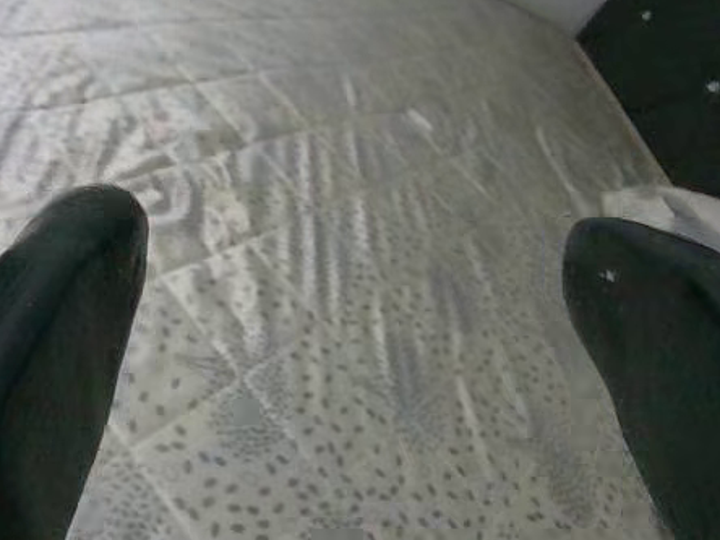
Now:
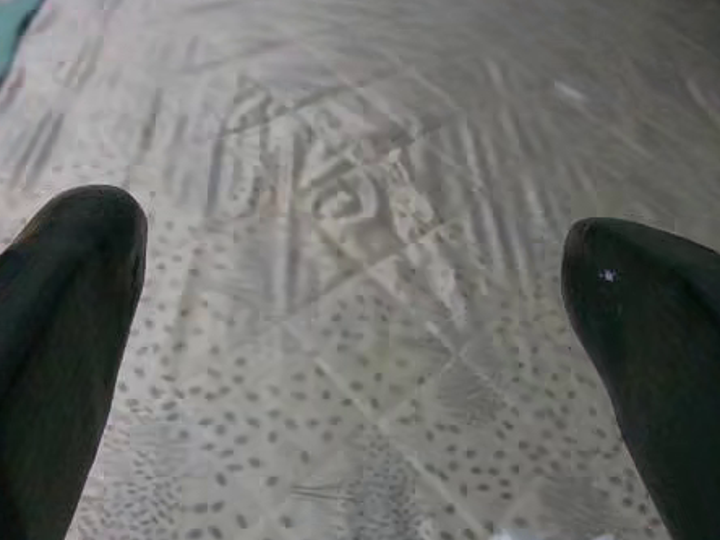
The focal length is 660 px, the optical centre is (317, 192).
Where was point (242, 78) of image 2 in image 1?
[65, 52]
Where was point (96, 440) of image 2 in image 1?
on the gripper
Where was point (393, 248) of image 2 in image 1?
[195, 256]
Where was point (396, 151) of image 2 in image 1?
[224, 154]
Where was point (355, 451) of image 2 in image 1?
[96, 481]
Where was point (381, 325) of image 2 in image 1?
[162, 338]
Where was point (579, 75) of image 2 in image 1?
[433, 107]
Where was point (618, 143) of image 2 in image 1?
[458, 178]
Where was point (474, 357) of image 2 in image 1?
[260, 382]
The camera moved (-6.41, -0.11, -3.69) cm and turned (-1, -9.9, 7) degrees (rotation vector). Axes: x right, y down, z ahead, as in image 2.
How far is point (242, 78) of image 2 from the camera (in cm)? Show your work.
In image 1: (65, 52)
Lens distortion: small
With the camera's turn undone = (65, 52) rotated by (1, 9.9, -7) degrees = (173, 71)
Disparity in x = 173 - 242 = -69 px
Pixels from centre = 173 - 317 = -144 px
Depth = (focal length * move right - pixels from centre * move ahead) / disparity = (660 * (-6.41) - (-144) * (-3.69)) / (-69) = (-4230.6 - 531.36) / (-69) = -4761.96 / (-69) = 69.0 cm
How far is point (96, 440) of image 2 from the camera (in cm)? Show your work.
In image 1: it moves with the camera, so can't triangulate
Estimated depth ≈ 8.6 cm
